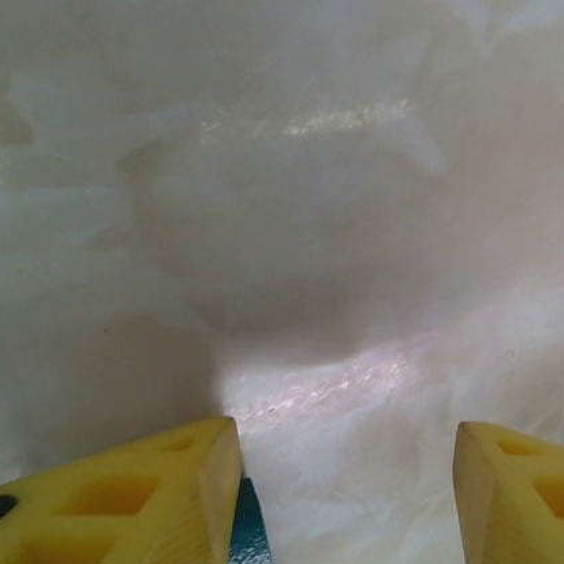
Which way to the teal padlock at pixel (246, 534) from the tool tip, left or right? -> Left.
